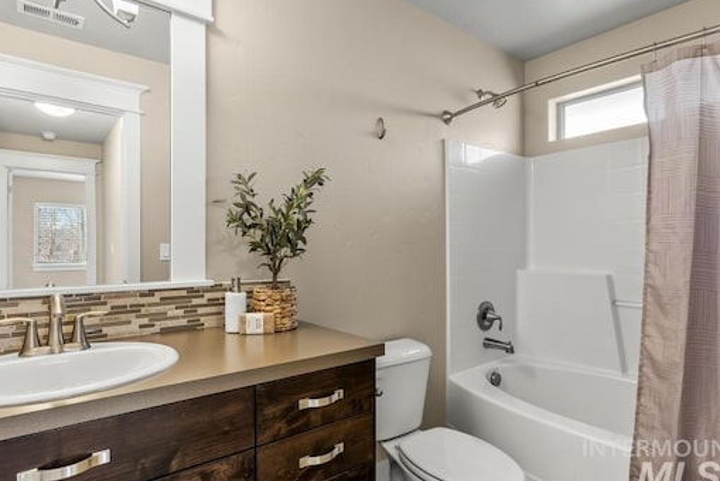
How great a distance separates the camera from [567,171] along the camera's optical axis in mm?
2692

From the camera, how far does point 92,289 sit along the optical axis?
1226 mm

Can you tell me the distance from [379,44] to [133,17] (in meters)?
1.12

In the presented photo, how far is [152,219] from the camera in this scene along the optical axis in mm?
1358

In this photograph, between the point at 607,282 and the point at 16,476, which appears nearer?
the point at 16,476

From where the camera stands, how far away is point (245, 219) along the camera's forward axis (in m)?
1.54

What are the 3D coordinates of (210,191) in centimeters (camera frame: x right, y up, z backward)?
(-55, 18, -147)

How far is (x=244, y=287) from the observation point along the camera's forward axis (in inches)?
60.3

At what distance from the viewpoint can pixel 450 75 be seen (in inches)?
93.5

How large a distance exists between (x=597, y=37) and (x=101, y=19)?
8.64 feet

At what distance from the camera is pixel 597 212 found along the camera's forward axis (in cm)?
256

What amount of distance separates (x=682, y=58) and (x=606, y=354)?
5.27 ft

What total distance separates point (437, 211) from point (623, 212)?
3.53ft

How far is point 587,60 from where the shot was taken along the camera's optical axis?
8.59ft

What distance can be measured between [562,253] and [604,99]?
976 millimetres

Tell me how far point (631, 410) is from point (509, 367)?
61 centimetres

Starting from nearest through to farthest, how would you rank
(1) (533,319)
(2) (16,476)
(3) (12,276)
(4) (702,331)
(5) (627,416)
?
(2) (16,476) < (3) (12,276) < (4) (702,331) < (5) (627,416) < (1) (533,319)

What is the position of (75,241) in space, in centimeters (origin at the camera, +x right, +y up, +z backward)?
(-87, 0, -122)

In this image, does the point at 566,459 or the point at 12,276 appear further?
the point at 566,459

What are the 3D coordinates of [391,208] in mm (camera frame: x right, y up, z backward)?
(148, 157, -2072)

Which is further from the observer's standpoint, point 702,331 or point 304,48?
point 304,48

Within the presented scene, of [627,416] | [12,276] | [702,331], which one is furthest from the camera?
[627,416]

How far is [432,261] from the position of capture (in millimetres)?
2261
